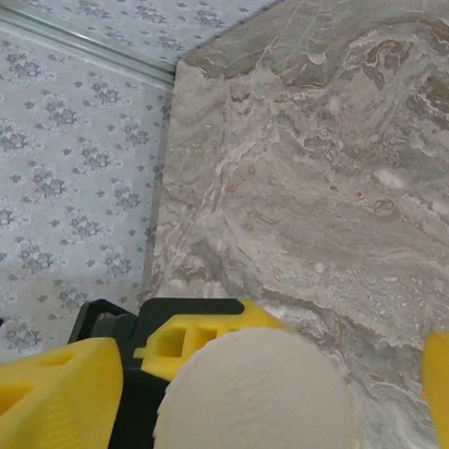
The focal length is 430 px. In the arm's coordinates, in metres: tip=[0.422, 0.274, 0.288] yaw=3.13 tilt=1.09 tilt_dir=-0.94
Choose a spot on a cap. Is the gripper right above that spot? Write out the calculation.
Cap: pixel (256, 396)
Going straight down, the gripper lands at: (271, 355)
Offset right in the image ~ 0.001 m
Offset up in the image ~ -0.007 m
Image right, in the arm's axes = (cos(yaw), sin(yaw)) = (cos(3.13), sin(3.13)) = (-1.000, 0.012)
Image up, in the arm's axes = (-sin(yaw), cos(yaw)) = (-0.012, -1.000)
Move = offset right * image right + offset up * image up = 0.001 * (-1.000, 0.012) + (-0.007) * (-0.012, -1.000) = (-0.001, 0.007) m
Target = tip + move = (0.422, 0.274) + (-0.001, 0.007) = (0.421, 0.281) m
Length of the move = sqrt((-0.001)**2 + 0.007**2) = 0.007 m
Lined up (within 0.02 m)? 0.007 < 0.02, so yes
